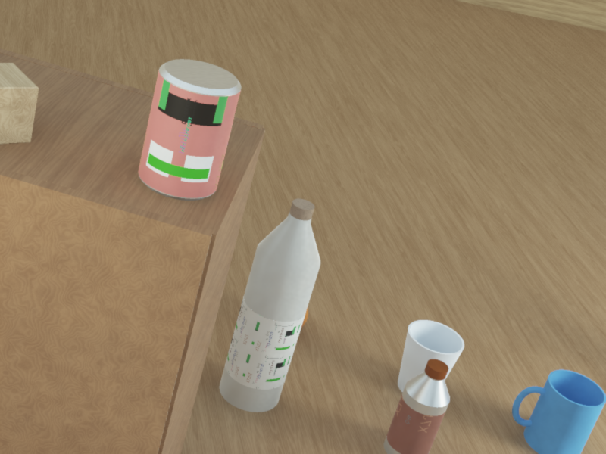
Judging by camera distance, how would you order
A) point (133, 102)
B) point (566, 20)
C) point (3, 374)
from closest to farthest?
1. point (3, 374)
2. point (133, 102)
3. point (566, 20)

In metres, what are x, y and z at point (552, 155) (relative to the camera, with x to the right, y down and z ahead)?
(0.661, -0.190, 2.738)

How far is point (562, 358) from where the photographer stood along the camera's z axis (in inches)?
71.03

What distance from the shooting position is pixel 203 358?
122.6cm

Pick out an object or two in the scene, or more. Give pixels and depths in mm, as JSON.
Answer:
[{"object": "bottle", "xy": [420, 412], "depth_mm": 1392}, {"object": "cup", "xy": [432, 340], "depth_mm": 1608}]

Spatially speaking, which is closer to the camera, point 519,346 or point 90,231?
point 90,231

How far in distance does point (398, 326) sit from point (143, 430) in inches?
32.78

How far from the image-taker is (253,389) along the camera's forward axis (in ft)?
4.692

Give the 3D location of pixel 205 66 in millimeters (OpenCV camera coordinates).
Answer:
(-88, -144, 932)

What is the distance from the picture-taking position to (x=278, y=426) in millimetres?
1435

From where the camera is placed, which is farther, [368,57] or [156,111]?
[368,57]

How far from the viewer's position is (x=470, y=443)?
4.968 ft

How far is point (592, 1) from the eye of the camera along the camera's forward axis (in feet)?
13.772

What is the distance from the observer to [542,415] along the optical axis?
4.998ft

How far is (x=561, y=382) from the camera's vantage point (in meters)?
1.568

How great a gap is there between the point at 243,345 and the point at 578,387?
529mm

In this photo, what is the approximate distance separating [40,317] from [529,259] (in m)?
1.378

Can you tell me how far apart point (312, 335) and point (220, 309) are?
15.5 cm
